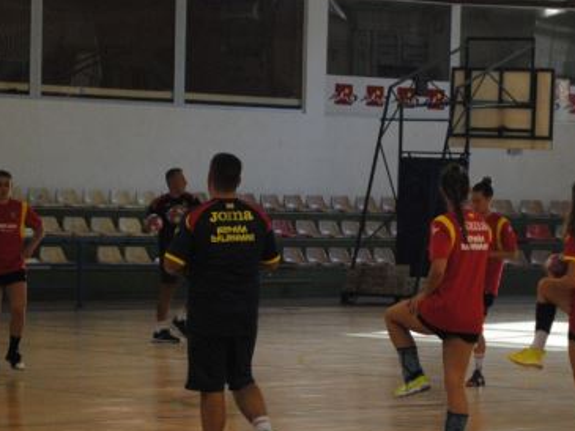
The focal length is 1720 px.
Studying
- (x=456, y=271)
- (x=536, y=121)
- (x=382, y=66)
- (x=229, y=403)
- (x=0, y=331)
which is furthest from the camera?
(x=382, y=66)

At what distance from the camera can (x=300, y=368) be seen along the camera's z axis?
17.4m

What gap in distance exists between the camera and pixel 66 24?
28925 millimetres

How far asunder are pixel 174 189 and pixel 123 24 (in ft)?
33.9

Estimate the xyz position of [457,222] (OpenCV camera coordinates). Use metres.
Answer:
(1.04, 0.04, 10.45)

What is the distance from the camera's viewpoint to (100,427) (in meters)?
12.4

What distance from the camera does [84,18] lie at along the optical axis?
95.3ft

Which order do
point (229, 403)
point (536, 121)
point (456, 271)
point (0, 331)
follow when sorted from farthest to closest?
point (536, 121) > point (0, 331) > point (229, 403) > point (456, 271)

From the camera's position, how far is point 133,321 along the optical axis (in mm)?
24231

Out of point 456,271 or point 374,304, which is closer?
point 456,271

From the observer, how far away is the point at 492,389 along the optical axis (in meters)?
15.7

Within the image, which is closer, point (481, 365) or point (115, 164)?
point (481, 365)

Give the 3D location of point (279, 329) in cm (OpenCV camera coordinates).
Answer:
(-11, 154, 2318)

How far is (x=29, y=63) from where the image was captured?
93.7 feet

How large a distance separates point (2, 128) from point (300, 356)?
10883 mm

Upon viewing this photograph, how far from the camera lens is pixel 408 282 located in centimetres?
2855

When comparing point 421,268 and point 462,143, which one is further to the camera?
point 462,143

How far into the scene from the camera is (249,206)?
10.1 m

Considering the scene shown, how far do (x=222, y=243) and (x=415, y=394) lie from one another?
522 cm

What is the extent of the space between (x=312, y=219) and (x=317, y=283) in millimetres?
1170

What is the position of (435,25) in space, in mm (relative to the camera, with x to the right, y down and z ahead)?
(2800, -3589, 32484)

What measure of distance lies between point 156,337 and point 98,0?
10.3 m

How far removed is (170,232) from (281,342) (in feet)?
7.32
